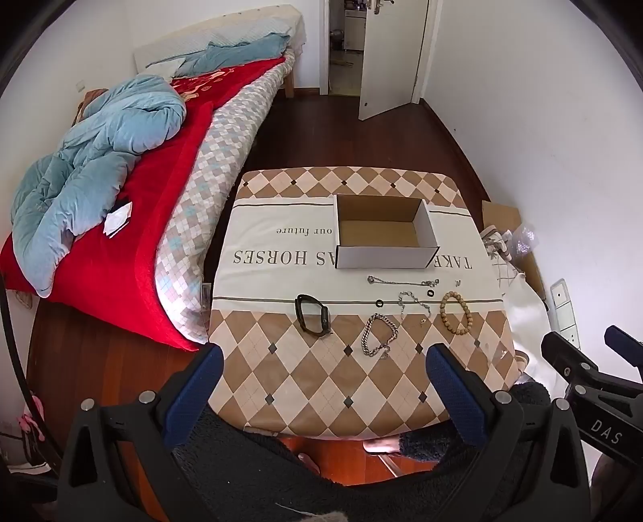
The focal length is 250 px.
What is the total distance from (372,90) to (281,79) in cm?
68.9

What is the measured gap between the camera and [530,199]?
0.763 m

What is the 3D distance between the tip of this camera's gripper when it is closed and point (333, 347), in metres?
0.265

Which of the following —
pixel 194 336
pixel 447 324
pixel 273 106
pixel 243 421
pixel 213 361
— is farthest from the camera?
pixel 273 106

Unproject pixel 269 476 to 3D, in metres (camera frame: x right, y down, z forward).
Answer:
(-0.076, 0.285, 0.250)

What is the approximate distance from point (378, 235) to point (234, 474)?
0.493m

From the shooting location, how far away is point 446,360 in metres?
0.091

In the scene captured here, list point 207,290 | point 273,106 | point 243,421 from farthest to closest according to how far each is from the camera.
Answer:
point 273,106 → point 207,290 → point 243,421

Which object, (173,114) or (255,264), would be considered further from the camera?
(173,114)

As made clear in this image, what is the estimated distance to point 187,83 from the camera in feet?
3.614

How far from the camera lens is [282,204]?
0.530 meters

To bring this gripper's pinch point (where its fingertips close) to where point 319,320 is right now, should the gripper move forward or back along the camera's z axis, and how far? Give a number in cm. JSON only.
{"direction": "forward", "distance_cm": 27.2}

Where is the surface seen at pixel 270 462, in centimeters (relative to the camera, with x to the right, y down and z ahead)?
(-7.6, 27.5, 27.3)

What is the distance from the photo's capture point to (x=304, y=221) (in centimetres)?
50.5

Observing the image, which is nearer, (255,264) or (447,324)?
(447,324)

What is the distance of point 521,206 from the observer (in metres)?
0.831

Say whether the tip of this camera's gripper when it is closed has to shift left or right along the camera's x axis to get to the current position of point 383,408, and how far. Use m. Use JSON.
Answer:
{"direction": "right", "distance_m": 0.093}

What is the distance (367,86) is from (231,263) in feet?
5.336

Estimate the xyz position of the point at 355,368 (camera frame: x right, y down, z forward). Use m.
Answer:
(0.049, 0.150, 0.364)

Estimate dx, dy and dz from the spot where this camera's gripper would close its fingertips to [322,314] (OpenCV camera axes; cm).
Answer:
(-0.1, 3.2, 25.6)

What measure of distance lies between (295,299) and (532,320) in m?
0.823

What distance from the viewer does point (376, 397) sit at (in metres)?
0.341

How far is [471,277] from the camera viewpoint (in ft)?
1.456

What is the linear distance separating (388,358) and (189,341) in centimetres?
48.5

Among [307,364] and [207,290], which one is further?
[207,290]

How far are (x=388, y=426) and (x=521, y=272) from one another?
88.0cm

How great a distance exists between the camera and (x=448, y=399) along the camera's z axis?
84 mm
